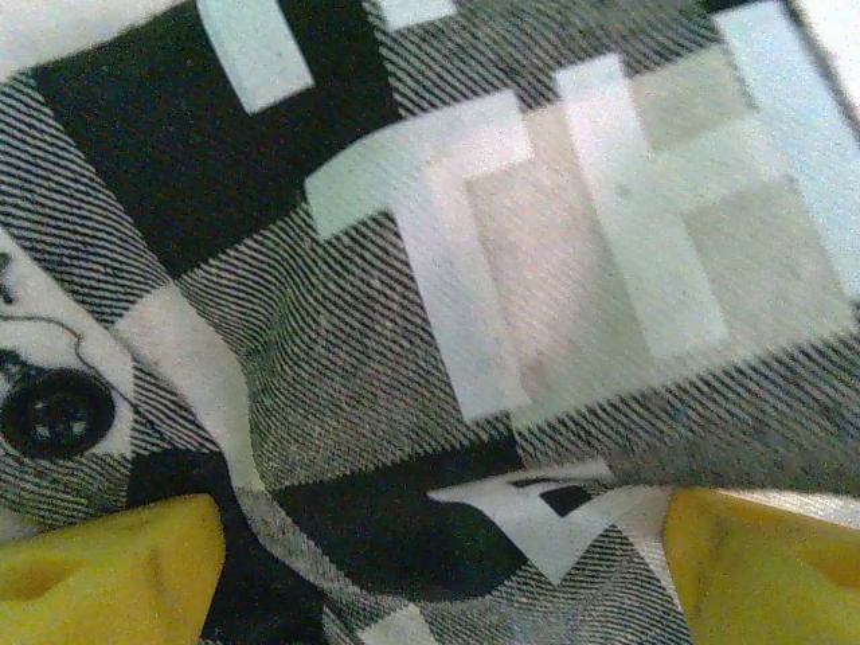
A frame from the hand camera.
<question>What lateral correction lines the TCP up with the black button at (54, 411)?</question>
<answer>left by 59 mm</answer>
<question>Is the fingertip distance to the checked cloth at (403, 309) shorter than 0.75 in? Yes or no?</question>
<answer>no</answer>
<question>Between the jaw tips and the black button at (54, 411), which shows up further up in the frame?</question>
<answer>the black button at (54, 411)</answer>
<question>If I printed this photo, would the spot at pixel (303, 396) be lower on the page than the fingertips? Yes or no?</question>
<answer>no</answer>
